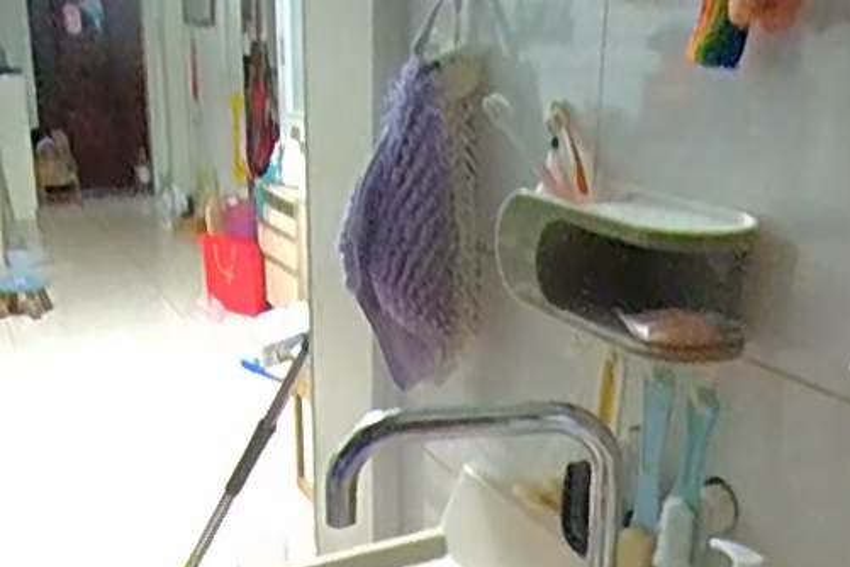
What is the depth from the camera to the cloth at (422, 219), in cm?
105.0
